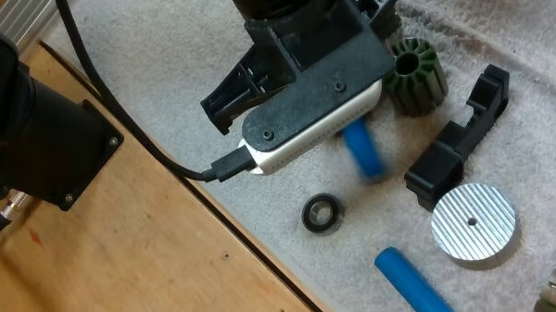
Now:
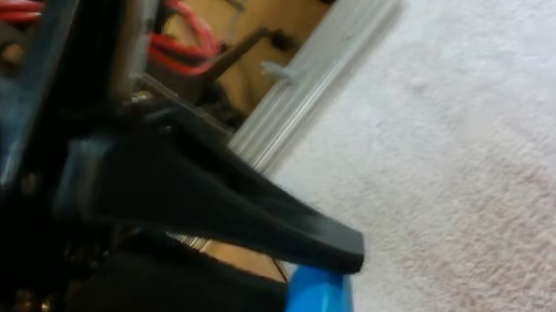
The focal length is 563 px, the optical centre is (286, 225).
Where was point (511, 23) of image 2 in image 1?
out of view
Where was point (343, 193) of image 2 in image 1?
[140, 8]
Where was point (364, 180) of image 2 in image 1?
out of view
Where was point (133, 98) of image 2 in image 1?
out of view
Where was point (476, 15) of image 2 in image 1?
out of view
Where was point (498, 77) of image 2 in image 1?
out of view
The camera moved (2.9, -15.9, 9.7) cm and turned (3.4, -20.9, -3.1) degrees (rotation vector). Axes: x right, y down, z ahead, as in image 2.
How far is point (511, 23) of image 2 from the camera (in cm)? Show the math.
Same point in image 1: out of view, so can't triangulate
Estimated depth ≈ 43.5 cm
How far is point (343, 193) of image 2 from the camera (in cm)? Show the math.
Same point in image 1: (140, 8)
Lens distortion: small
Corrected for the turn = (140, 8) rotated by (-3.4, 20.9, 3.1) degrees = (360, 48)
Parallax in y = 48 - 193 = -145 px
Pixels from centre = 48 - 225 = -177 px
Depth = (focal length · move down - pixels from centre · move ahead) / parallax = (563 · (-15.9) - (-177) · 9.7) / (-145) = (-8951.7 - (-1716.9)) / (-145) = -7234.8 / (-145) = 49.9 cm
